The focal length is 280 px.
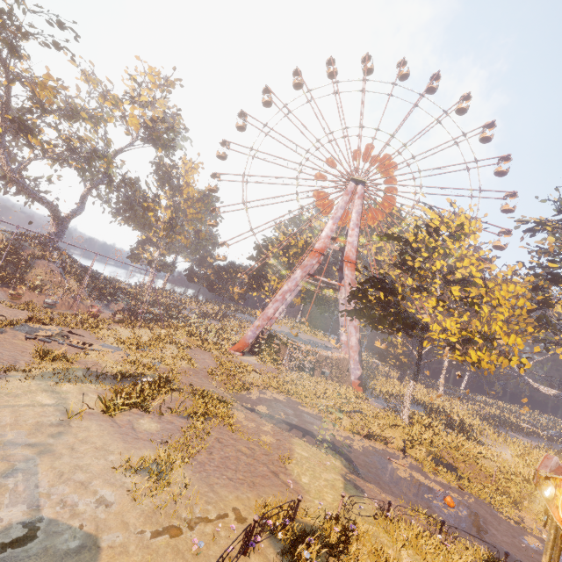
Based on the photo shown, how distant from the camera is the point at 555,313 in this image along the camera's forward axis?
2180 inches

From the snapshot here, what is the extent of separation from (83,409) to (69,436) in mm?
1030

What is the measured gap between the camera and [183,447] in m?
10.3

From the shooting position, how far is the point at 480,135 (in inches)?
1602

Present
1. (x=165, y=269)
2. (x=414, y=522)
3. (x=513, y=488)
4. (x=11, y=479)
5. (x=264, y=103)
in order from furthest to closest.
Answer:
1. (x=165, y=269)
2. (x=264, y=103)
3. (x=513, y=488)
4. (x=414, y=522)
5. (x=11, y=479)

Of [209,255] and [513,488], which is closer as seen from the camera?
[513,488]

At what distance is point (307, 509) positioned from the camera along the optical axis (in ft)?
30.4

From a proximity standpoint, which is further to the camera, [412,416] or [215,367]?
[412,416]

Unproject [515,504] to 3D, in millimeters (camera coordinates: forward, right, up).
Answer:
(17797, 14821, -14154)

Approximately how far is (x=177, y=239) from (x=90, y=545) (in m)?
61.9

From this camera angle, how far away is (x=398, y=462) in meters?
17.9

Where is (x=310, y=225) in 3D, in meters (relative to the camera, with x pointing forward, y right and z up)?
(41.69, 4.36, 8.27)

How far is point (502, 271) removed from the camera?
889 inches

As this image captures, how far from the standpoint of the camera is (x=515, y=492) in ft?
61.0

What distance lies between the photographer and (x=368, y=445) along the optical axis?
765 inches

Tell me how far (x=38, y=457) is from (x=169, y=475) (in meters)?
3.68

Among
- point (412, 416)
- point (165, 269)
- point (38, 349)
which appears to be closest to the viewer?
point (38, 349)

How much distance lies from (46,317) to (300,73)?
4787cm

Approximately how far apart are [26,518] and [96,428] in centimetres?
406

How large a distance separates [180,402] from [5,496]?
7293 mm

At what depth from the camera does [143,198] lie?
40.4 metres

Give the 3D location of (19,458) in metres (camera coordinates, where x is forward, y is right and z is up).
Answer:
(7.80, -7.25, -4.94)

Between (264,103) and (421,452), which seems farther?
(264,103)
